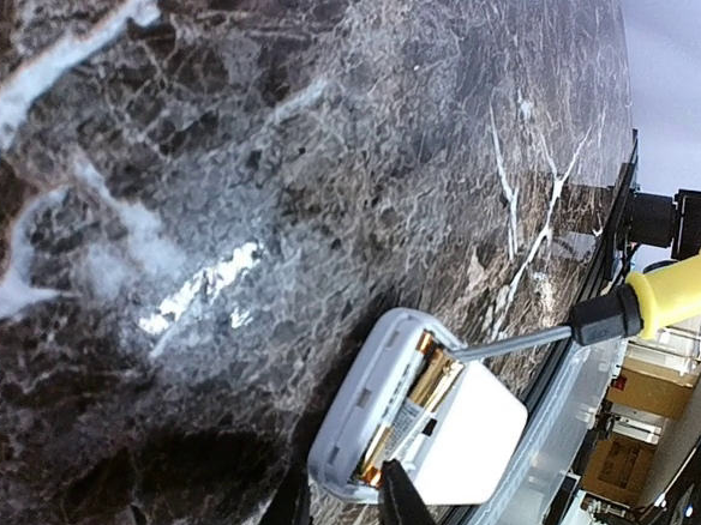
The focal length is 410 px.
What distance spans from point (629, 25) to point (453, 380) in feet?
1.934

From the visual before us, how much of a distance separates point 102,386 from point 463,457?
0.385ft

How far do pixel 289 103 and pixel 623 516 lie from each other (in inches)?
121.21

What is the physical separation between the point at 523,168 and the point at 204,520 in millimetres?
174

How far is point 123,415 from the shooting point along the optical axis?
0.063 metres

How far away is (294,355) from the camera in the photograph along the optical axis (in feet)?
0.297

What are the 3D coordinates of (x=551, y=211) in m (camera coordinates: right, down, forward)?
(0.111, -0.028, 0.207)

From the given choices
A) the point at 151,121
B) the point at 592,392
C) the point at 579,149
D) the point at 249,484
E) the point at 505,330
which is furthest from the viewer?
the point at 592,392

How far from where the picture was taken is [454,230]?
131mm

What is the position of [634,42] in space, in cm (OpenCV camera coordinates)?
(40.1, -30.6, 42.5)

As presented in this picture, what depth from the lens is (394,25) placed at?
94 mm

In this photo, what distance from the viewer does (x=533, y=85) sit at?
0.166 meters

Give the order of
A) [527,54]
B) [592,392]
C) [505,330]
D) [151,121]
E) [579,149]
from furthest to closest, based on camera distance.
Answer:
1. [592,392]
2. [579,149]
3. [505,330]
4. [527,54]
5. [151,121]

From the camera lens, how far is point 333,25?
8.0cm

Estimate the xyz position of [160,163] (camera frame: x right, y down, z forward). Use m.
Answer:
(-0.031, -0.016, 0.061)

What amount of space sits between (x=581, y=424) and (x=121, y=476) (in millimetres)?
659

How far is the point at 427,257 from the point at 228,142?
0.236 feet

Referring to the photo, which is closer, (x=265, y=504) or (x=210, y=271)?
(x=210, y=271)

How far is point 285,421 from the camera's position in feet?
0.302

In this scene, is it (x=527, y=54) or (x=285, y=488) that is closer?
(x=285, y=488)

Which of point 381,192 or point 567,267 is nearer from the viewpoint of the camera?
point 381,192

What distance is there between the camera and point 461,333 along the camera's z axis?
0.491ft

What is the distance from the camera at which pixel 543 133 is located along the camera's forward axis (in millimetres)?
182
